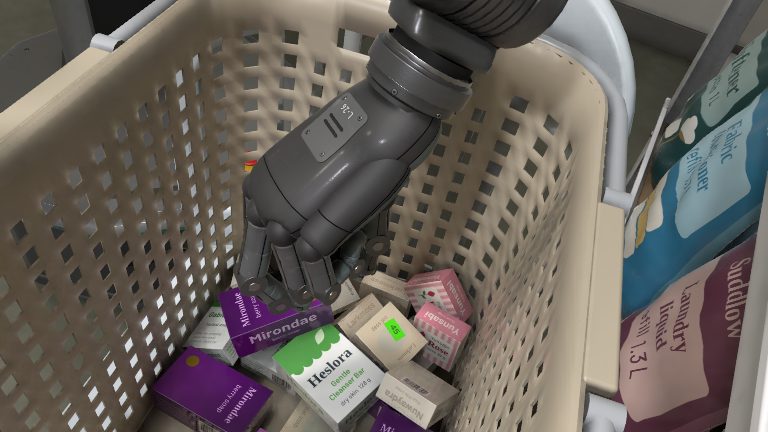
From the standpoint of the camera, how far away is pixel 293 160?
0.399 m

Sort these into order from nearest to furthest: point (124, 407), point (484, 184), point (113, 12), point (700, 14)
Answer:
point (124, 407) → point (484, 184) → point (113, 12) → point (700, 14)

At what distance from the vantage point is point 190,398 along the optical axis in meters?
0.600

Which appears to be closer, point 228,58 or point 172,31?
point 172,31

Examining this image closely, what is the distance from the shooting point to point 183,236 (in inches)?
23.59

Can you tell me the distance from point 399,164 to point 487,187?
0.307 meters

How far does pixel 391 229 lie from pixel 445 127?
3.211 ft

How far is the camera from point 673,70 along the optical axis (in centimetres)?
192.4

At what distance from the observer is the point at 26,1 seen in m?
1.752

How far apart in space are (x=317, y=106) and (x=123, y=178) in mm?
209

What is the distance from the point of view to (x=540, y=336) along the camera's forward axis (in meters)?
0.402

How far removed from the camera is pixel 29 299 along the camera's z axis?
415 millimetres

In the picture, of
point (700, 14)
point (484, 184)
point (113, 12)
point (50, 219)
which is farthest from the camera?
point (700, 14)

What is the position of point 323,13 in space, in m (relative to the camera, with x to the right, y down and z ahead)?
(-0.053, -0.177, 0.579)

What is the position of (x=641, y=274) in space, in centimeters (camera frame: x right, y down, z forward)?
(26.2, 5.9, 67.2)

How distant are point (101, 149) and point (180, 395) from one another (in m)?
0.613

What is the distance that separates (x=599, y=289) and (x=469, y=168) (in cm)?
28.6

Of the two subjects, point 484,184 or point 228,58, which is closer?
point 228,58

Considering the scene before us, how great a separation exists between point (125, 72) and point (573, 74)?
0.338m

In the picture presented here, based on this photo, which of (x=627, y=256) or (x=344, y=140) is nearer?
(x=344, y=140)

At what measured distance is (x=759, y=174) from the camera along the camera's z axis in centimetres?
54.4

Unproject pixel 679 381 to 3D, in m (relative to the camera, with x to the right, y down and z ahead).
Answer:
(0.206, 0.115, 0.461)

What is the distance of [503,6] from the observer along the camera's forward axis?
34.6cm
